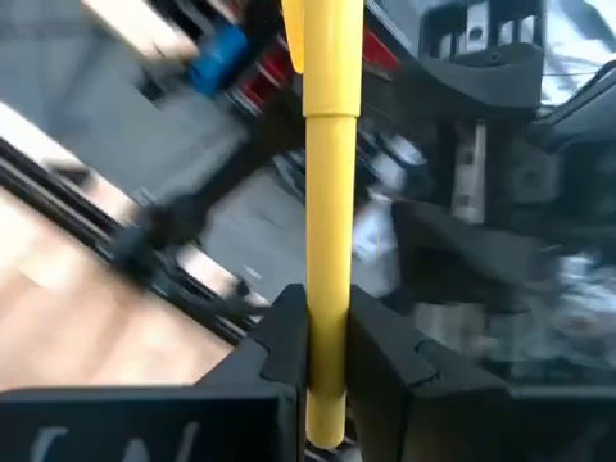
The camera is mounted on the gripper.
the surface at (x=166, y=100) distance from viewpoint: 1.9 m
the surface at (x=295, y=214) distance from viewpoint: 4.1 m
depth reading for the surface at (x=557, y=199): 0.2 m
